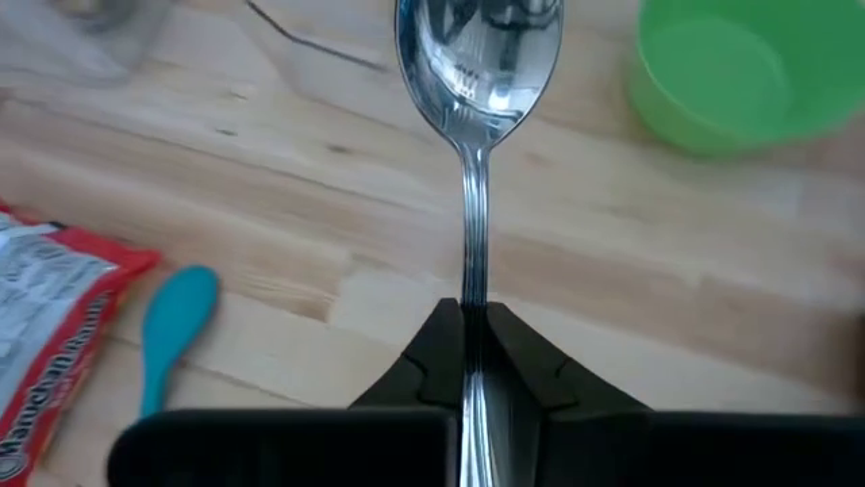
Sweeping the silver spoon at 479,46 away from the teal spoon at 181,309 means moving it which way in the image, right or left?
right
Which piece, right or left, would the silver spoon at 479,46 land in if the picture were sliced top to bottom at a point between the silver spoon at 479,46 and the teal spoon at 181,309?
right
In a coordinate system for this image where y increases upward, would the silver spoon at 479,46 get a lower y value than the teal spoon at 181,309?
no
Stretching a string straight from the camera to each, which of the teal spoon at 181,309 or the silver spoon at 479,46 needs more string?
the teal spoon
